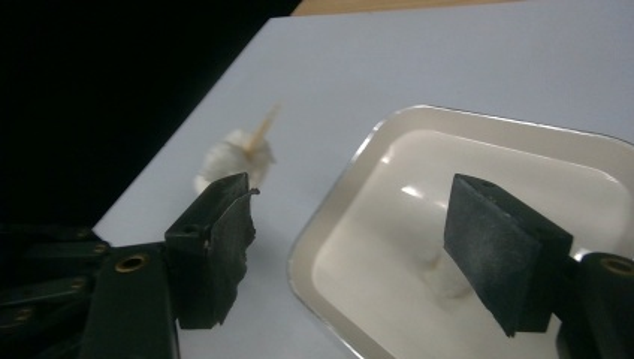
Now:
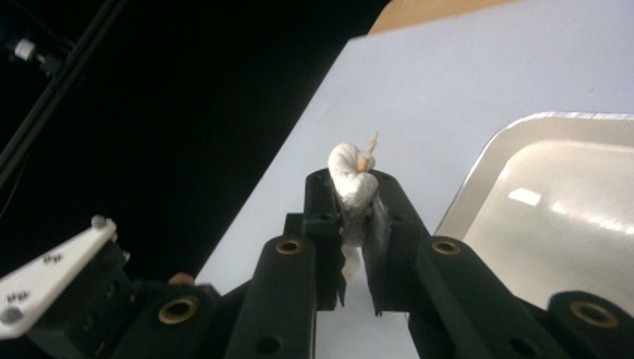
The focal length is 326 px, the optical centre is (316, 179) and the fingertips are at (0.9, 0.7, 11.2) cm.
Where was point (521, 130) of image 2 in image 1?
[405, 119]
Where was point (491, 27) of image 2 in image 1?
[397, 27]
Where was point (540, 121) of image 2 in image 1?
[420, 112]
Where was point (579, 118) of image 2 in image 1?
[451, 112]
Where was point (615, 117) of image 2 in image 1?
[473, 113]
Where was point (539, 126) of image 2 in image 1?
[419, 115]
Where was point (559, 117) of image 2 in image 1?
[435, 109]
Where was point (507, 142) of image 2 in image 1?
[393, 129]
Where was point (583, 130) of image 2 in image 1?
[454, 123]
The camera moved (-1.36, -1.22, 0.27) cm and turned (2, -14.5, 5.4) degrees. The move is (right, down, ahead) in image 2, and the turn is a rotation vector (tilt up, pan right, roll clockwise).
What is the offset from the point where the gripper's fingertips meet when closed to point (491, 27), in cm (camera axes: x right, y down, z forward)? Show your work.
In image 1: (397, 27)
Lens distortion: small
Corrected for the turn = (397, 27) rotated by (-2, 14.5, -5.4) degrees = (474, 15)
Parallax in x = 474 − 491 = -17 px
Pixels from centre = 474 − 316 = 158 px
Depth = (focal length × move right − pixels from centre × move ahead) ÷ parallax = (326 × (-1.36) − 158 × 0.27) ÷ (-17) = (-443.36 − 42.66) ÷ (-17) = -486.02 ÷ (-17) = 28.6 cm
Right of the camera ≈ 15.5 cm
Down from the camera ≈ -13.4 cm
From the fingertips = (right, down, depth) − fingertips = (15.5, -13.4, 28.6) − (0.9, 0.7, 11.2) = (14.6, -14.1, 17.4) cm
Between the fingers? no
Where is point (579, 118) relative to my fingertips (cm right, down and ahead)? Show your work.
In image 1: (451, 112)
Lens distortion: small, but there's too little parallax to triangulate reliably
Estimated depth ≈ 17.4 cm
Right of the camera ≈ 14.2 cm
Down from the camera ≈ -3.3 cm
From the fingertips = (right, down, depth) − fingertips = (14.2, -3.3, 17.4) − (0.9, 0.7, 11.2) = (13.3, -4.0, 6.2) cm
Between the fingers? no
